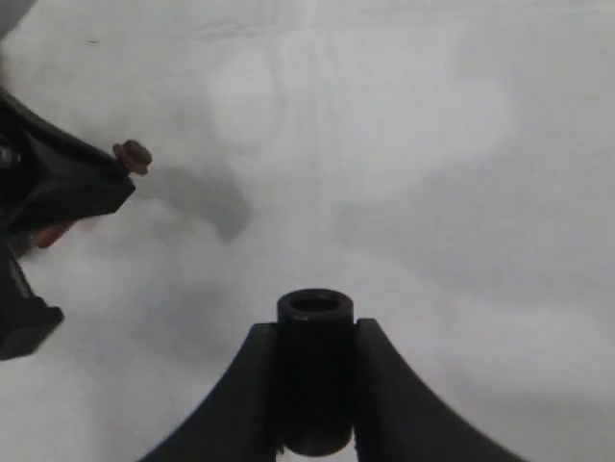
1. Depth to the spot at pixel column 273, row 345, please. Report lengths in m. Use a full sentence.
Along the camera's viewing axis, the spot at pixel column 273, row 345 is 0.101 meters out.
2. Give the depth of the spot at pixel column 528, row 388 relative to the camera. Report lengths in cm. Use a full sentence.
The camera sees the spot at pixel column 528, row 388 at a depth of 22.1 centimeters.
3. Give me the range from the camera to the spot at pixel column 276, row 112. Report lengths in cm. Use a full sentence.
The range from the camera to the spot at pixel column 276, row 112 is 27.3 centimeters.
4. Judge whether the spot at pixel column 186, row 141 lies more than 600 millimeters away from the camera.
No.
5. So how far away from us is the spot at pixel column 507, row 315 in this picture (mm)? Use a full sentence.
Relative to the camera, the spot at pixel column 507, row 315 sits at a depth of 228 millimeters.
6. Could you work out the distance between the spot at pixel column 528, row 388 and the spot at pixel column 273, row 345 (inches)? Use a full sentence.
The distance of the spot at pixel column 528, row 388 from the spot at pixel column 273, row 345 is about 6.7 inches.
